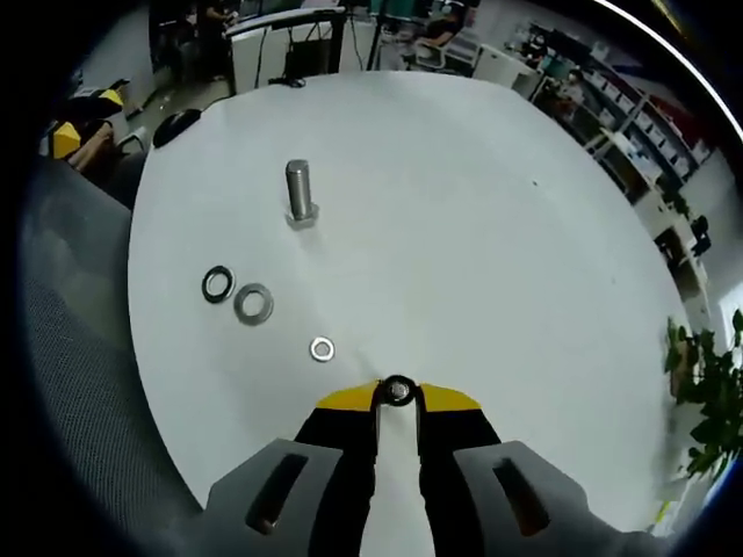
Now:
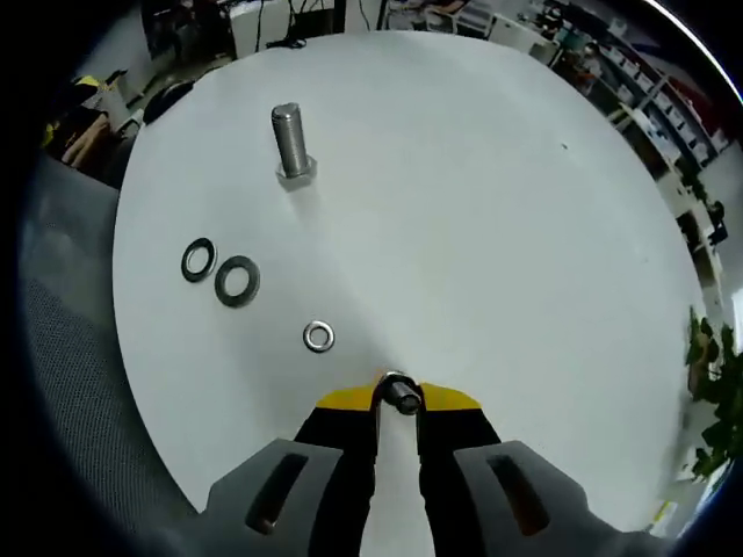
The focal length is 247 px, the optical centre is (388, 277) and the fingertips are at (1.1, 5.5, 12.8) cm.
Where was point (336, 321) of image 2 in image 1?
[337, 337]
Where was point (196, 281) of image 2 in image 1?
[216, 302]
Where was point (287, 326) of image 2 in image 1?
[296, 341]
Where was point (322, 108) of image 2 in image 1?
[321, 146]
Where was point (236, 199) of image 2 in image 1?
[249, 234]
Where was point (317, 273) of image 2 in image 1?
[320, 299]
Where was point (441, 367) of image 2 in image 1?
[439, 375]
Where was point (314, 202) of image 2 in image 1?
[317, 240]
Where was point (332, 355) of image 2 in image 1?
[333, 364]
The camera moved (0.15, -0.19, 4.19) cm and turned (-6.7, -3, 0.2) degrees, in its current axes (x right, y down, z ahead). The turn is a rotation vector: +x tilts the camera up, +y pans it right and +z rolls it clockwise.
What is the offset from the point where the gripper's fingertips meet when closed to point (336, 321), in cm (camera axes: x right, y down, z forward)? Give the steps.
Same point in image 1: (337, 337)
Lens distortion: too large to triangulate
Depth by eye: about 14.6 cm
Right of the camera: about -3.2 cm
Down from the camera: about 2.7 cm
From the fingertips = (right, down, depth) - fingertips = (-3.2, 2.7, 14.6) - (1.1, 5.5, 12.8) = (-4.3, -2.8, 1.8) cm
Between the fingers? no
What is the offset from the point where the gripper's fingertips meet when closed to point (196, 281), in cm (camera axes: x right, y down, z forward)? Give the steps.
Same point in image 1: (216, 302)
Lens distortion: too large to triangulate
Depth by eye: about 13.9 cm
Right of the camera: about -13.9 cm
Down from the camera: about 0.3 cm
From the fingertips = (right, down, depth) - fingertips = (-13.9, 0.3, 13.9) - (1.1, 5.5, 12.8) = (-15.0, -5.2, 1.1) cm
Between the fingers? no
